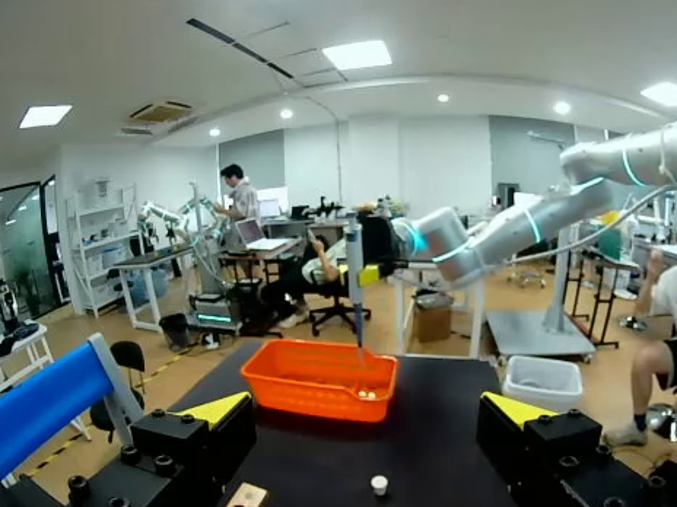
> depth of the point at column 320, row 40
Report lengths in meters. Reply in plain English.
The estimated depth of the point at column 320, row 40 from the camera is 2.35 metres.
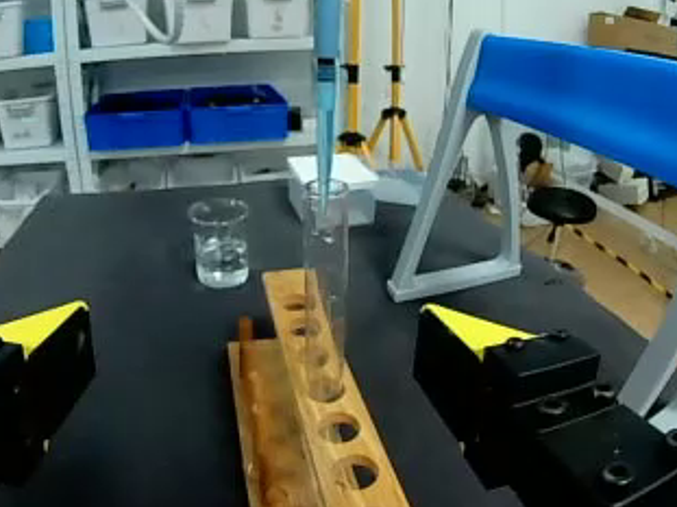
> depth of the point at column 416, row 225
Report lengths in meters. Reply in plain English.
The estimated depth of the point at column 416, row 225 from the camera is 0.45 metres.
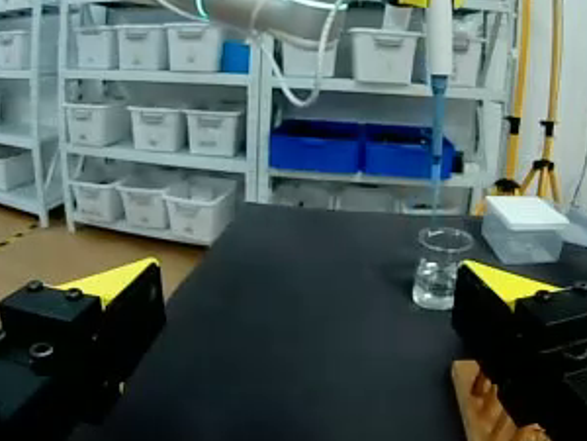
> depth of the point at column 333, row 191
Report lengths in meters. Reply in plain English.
The estimated depth of the point at column 333, row 191 from the camera is 2.18 metres.
